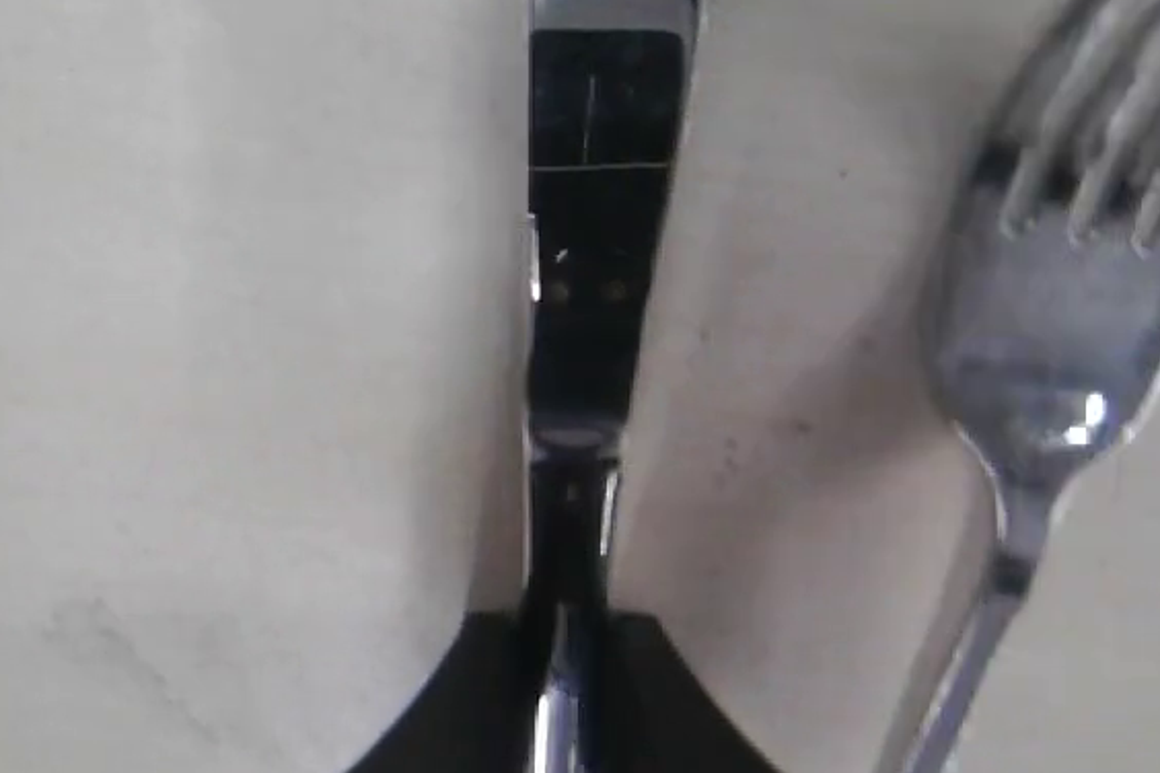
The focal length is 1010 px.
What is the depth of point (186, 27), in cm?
9.8
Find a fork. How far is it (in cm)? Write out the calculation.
Position in the image: (1049, 323)
Opposite edges: (934, 393), (1123, 443)
Apparent span = sqrt((1123 - 934)**2 + (443 - 393)**2) = 196 px
Physical span ~ 2.1 cm
Depth = focal length * physical span / apparent span = 1010 * 2.1 / 196 = 10.8 cm
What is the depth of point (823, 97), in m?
0.097
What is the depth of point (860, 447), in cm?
10.9
